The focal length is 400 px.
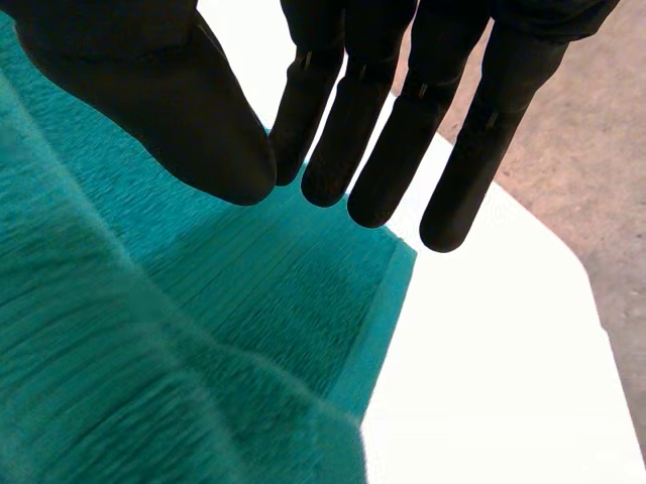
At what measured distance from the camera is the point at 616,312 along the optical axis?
56.4cm

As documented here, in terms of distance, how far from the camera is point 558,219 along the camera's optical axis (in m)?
0.547

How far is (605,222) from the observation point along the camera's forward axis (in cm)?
52.3

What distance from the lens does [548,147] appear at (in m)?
0.517

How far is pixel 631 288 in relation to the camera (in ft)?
1.779

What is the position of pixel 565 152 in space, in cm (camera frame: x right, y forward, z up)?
(31.9, 51.1, 11.2)

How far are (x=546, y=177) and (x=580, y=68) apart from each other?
5.40 inches

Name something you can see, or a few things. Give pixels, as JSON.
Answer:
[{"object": "towel", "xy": [151, 334]}]

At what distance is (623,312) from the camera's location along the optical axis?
0.560m

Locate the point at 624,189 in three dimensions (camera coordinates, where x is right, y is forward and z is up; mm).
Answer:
(386, 499, 63)

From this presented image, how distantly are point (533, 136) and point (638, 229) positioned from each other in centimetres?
18.0

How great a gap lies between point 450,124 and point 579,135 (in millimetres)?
160

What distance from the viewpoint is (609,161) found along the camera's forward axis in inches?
19.45

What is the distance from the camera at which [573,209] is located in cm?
53.3

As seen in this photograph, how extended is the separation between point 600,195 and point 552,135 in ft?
0.328
